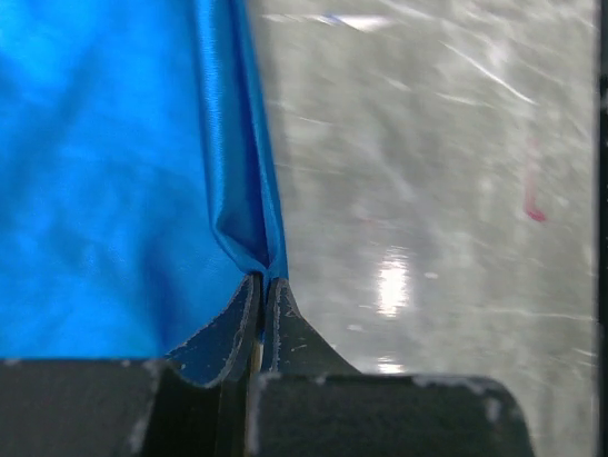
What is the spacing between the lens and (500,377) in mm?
212

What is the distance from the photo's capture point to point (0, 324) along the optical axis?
19.5 cm

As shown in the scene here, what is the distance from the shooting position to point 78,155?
204 mm

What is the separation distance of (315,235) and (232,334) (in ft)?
0.39

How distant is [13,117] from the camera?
0.659 ft

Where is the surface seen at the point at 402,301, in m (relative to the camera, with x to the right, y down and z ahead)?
(0.048, 0.035, 0.211)

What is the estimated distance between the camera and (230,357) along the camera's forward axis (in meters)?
0.08

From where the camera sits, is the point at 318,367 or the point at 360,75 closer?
the point at 318,367

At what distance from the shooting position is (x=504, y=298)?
0.21 meters

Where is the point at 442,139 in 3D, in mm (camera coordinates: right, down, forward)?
(67, -43, 214)

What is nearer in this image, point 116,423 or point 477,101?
point 116,423

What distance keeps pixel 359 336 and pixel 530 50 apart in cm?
16.3

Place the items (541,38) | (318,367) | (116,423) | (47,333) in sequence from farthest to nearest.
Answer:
(541,38)
(47,333)
(318,367)
(116,423)

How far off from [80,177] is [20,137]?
34 mm

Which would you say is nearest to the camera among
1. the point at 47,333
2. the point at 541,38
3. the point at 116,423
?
the point at 116,423

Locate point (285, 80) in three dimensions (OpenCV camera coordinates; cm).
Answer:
(-0.9, -7.2, 21.2)

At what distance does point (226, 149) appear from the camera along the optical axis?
19.5 centimetres

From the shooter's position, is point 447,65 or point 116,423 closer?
point 116,423

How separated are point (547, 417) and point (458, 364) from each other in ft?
0.17

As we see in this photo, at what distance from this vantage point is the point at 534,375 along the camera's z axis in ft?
0.70

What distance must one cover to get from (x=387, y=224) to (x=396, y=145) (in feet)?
0.13

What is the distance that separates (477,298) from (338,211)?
8.0cm

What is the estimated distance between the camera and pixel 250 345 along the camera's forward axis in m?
0.09
